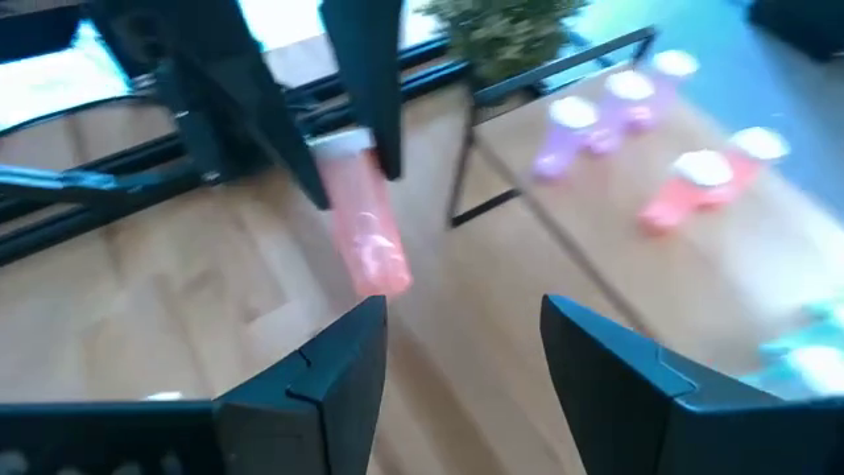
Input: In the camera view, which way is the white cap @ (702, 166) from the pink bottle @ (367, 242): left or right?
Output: Right
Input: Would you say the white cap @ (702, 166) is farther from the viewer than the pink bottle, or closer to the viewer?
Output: Farther
